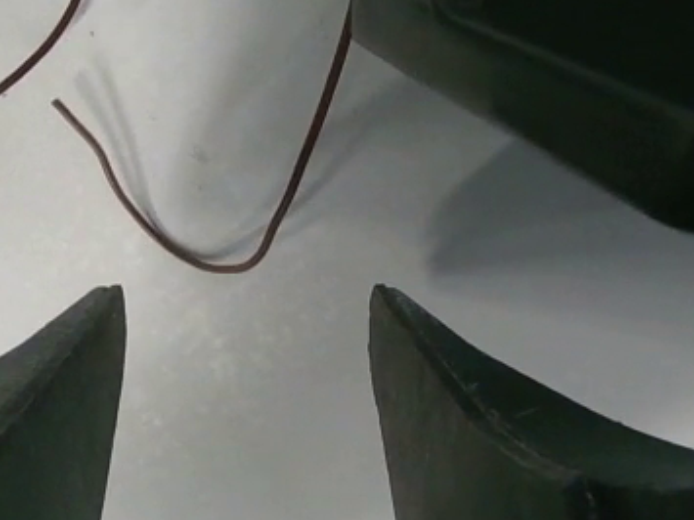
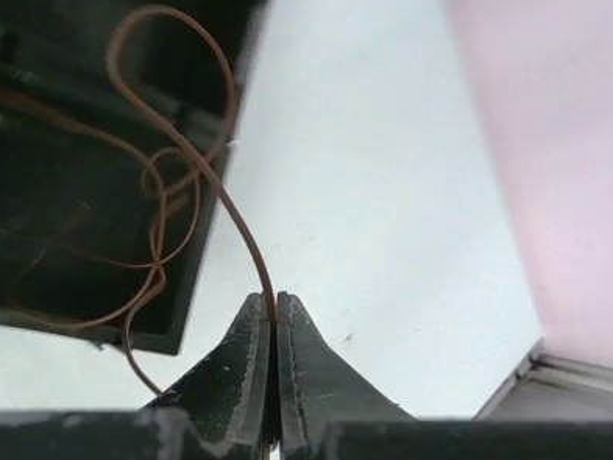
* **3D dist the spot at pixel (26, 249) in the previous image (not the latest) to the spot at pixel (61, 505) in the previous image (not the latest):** 0.11 meters
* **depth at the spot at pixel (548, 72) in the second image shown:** 0.54 meters
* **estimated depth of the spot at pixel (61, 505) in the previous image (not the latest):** 0.10 meters
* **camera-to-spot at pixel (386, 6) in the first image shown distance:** 0.10 meters
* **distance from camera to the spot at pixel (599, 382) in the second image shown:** 0.67 meters
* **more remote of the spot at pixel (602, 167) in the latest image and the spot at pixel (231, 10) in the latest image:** the spot at pixel (602, 167) in the latest image
